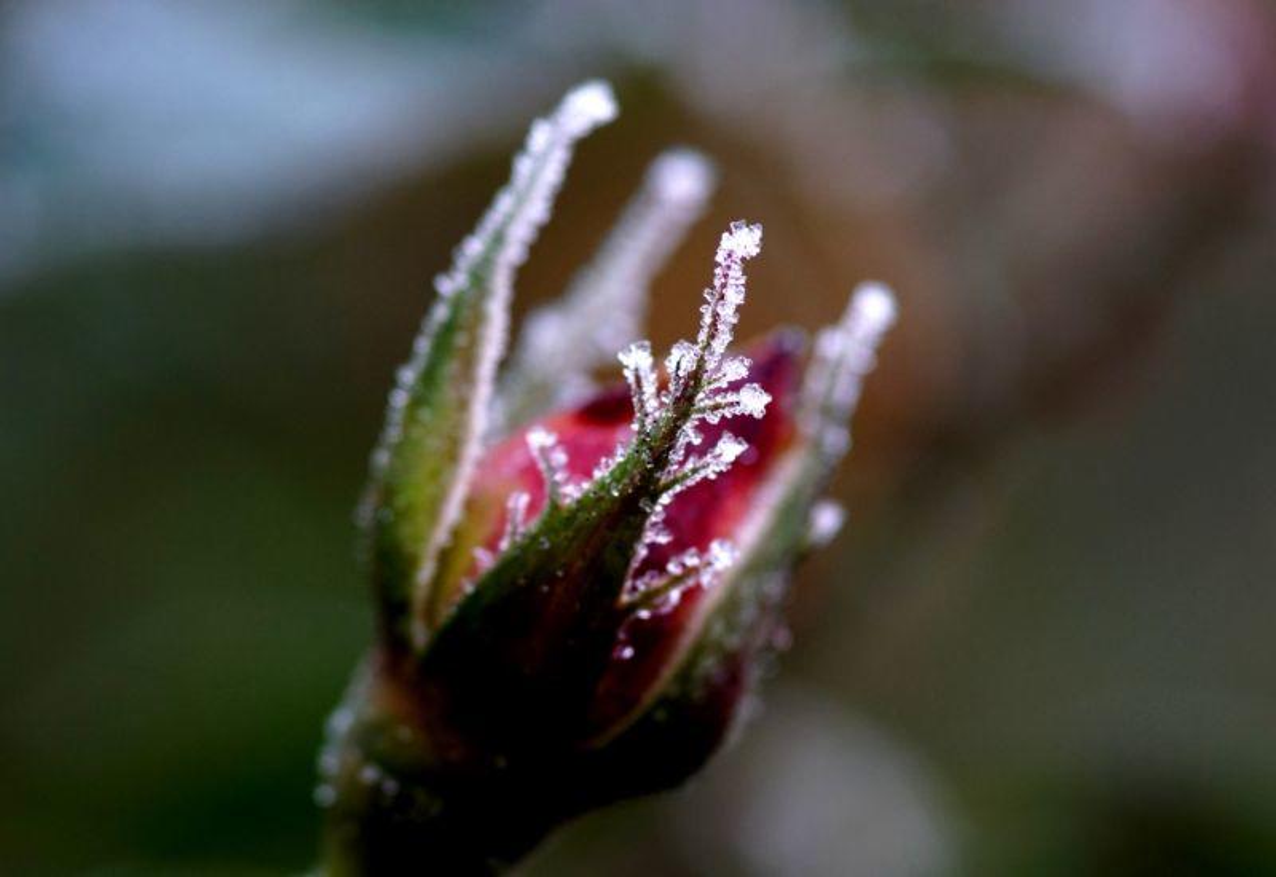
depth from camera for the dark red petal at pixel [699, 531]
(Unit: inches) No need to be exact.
Approx. 3 inches
